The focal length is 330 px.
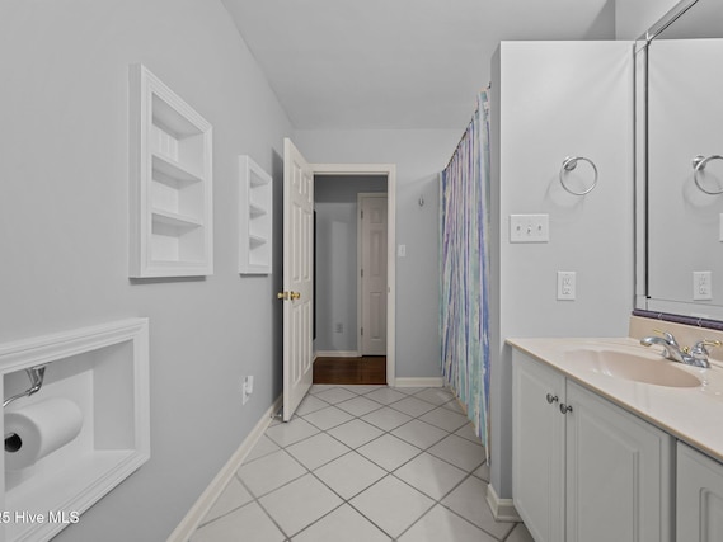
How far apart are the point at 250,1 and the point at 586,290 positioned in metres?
2.14

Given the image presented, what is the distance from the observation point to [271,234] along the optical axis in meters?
2.40

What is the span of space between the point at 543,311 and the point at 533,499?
74cm

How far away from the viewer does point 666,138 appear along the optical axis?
1.33 metres

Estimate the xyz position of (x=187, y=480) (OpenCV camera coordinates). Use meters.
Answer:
(-0.72, 0.87, 1.39)

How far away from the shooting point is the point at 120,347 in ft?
3.40

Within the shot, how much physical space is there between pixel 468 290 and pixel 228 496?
5.74 feet

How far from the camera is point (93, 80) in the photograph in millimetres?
928

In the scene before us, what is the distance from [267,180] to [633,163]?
205 centimetres

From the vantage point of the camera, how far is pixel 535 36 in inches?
74.7

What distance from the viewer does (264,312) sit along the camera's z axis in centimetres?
237

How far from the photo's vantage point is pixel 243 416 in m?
1.97

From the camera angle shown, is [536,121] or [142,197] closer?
[142,197]

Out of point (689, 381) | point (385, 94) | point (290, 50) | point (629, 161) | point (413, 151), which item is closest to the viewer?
point (689, 381)

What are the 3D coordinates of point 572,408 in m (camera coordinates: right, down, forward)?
(0.64, 0.42, 0.99)

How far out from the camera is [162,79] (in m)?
1.21

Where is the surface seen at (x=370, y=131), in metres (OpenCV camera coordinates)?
(0.09, -1.34, 3.18)

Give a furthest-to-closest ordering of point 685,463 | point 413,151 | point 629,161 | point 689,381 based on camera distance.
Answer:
point 413,151
point 629,161
point 689,381
point 685,463

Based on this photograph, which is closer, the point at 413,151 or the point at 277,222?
the point at 277,222

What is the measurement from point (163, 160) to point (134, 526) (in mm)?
1205

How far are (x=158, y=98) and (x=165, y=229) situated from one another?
19.0 inches

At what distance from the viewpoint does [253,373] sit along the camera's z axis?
2132mm

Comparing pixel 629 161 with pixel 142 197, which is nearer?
pixel 142 197
